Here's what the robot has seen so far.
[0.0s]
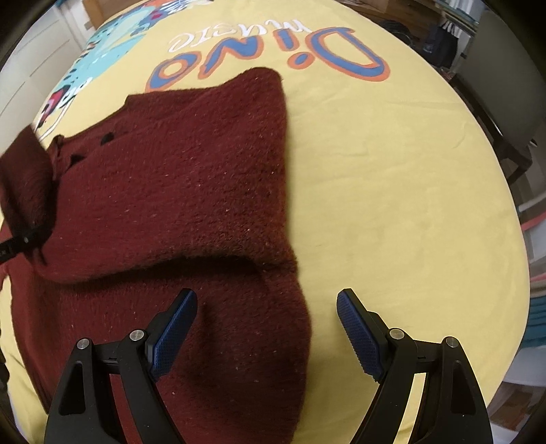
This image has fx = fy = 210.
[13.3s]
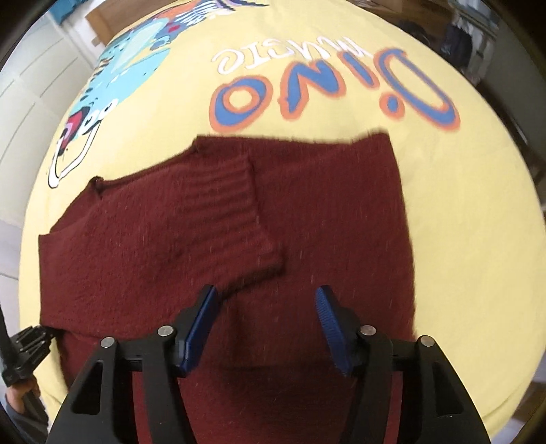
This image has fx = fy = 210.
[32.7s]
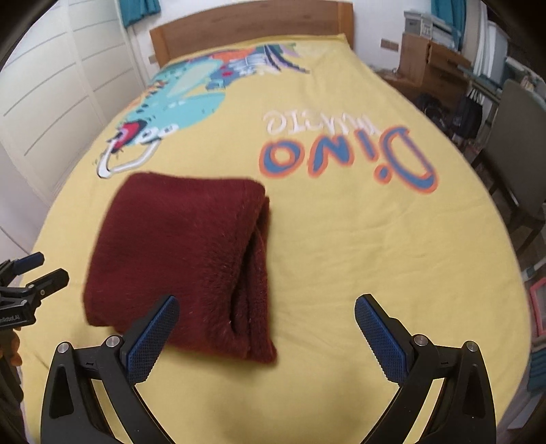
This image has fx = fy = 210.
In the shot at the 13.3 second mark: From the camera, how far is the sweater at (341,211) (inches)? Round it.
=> About 6 in.
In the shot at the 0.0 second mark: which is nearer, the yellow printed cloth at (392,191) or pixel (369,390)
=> Pixel (369,390).
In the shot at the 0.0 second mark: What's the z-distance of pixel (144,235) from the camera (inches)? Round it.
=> About 6 in.
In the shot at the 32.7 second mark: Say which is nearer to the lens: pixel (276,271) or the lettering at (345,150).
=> Pixel (276,271).
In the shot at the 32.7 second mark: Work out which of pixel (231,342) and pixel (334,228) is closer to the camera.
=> Pixel (231,342).
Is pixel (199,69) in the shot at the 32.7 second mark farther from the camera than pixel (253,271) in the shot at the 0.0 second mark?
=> Yes.
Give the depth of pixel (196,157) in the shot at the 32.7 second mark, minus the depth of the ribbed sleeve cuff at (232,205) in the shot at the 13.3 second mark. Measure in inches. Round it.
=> 9 in.
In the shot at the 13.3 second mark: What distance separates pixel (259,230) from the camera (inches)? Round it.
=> About 6 in.
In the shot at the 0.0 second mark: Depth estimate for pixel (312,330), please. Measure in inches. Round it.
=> About 5 in.
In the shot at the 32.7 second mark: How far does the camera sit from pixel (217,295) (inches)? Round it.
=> About 7 in.
